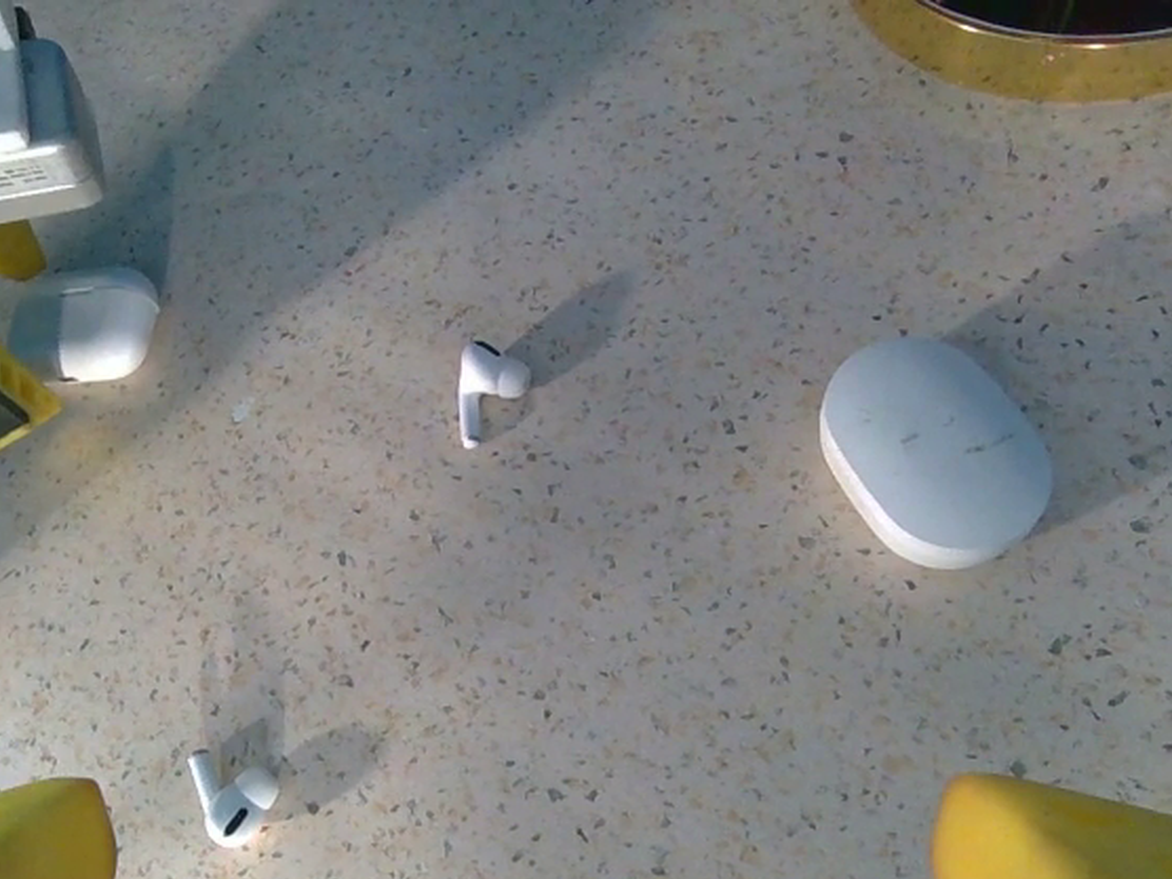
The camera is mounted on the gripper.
The pale rounded charging case located at (936, 458) — how wide is it in reality? No need to be exact. Don't use digits.
four centimetres
What's nearer the camera in this picture, the white earbud located at (492, 374) or the pale rounded charging case located at (936, 458)?
the pale rounded charging case
Work out how far the pale rounded charging case located at (936, 458) is from the white earbud located at (492, 374). No need to be exact. Don't use digits.
thirteen centimetres
